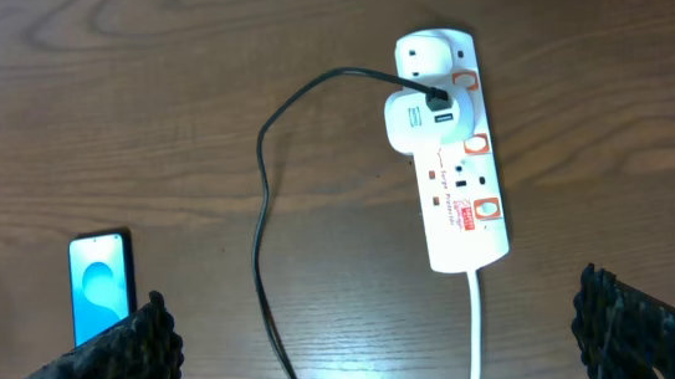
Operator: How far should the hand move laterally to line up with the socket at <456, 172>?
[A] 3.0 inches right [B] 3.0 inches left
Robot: A
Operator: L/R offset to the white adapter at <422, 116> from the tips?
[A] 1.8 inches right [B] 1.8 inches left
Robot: A
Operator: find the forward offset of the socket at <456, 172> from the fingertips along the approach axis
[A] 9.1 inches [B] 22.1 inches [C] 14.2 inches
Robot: A
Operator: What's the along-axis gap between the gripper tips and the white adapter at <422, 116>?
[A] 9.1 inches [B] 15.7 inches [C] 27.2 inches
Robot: A
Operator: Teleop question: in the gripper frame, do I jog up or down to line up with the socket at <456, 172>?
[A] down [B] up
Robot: A
